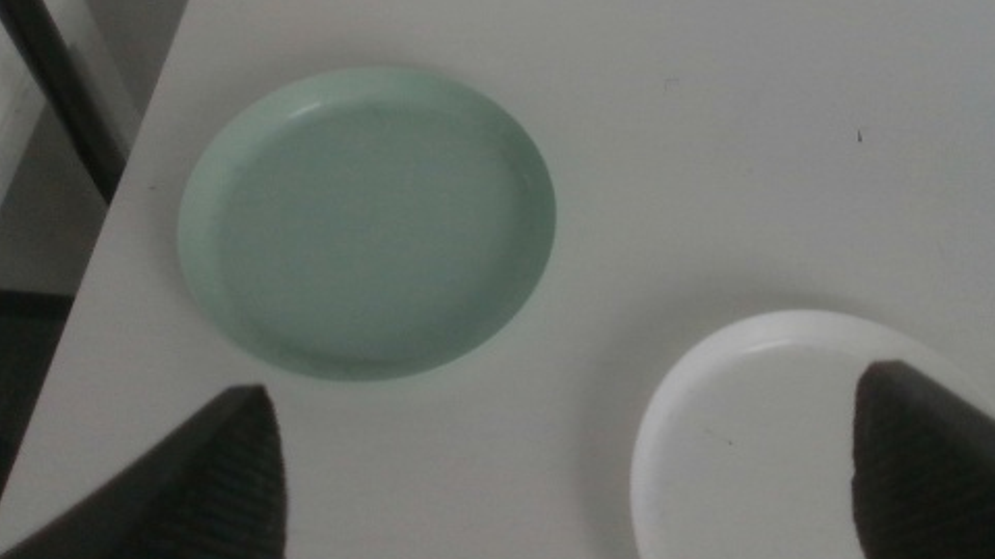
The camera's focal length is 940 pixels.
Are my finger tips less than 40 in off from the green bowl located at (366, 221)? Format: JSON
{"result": true}
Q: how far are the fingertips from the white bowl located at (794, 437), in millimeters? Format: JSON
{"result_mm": 349}
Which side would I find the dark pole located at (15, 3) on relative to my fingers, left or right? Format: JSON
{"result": "left"}
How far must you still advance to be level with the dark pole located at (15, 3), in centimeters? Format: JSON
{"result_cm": 30.6}
